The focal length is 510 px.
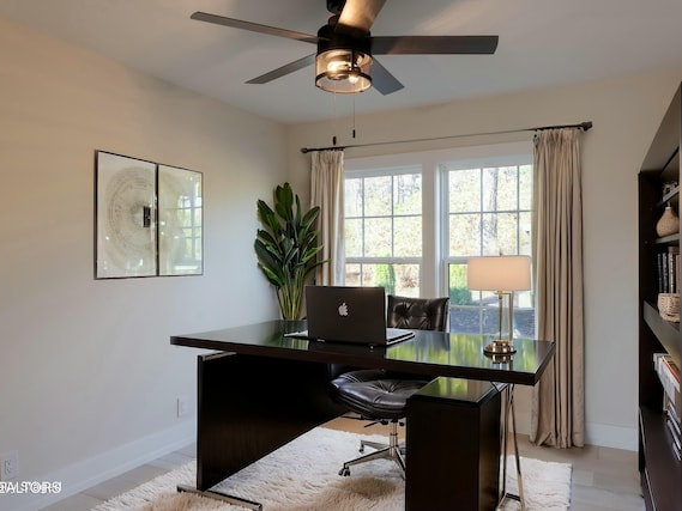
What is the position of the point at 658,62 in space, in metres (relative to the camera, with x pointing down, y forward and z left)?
(-1.20, 3.20, -1.98)

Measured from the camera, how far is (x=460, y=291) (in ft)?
13.6

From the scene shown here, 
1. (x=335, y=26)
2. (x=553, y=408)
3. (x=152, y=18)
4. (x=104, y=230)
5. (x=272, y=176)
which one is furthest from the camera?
(x=272, y=176)

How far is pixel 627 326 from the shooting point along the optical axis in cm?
349

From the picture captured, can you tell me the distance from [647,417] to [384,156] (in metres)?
2.63

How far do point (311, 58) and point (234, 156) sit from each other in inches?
74.1

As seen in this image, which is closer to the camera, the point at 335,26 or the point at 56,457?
the point at 335,26

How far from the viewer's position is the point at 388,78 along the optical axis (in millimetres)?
2512

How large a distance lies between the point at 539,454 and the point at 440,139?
2407mm

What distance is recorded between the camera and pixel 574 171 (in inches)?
140

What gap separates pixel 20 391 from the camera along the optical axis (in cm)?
260

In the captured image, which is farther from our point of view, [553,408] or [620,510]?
[553,408]

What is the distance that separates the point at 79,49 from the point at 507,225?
3.12 meters

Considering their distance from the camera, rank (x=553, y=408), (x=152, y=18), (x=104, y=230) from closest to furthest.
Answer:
(x=152, y=18), (x=104, y=230), (x=553, y=408)

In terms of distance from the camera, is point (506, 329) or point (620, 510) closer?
point (620, 510)

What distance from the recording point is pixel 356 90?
239 cm

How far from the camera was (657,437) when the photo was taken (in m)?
2.40

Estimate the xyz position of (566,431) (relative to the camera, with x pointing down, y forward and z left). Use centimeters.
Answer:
(121, 351, -154)

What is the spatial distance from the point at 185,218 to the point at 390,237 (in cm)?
174

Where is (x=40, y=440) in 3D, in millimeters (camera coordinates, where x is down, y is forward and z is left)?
(979, 2673, 1587)

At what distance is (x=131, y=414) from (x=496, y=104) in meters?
3.36

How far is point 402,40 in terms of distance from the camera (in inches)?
84.3

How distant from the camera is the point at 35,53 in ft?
8.81
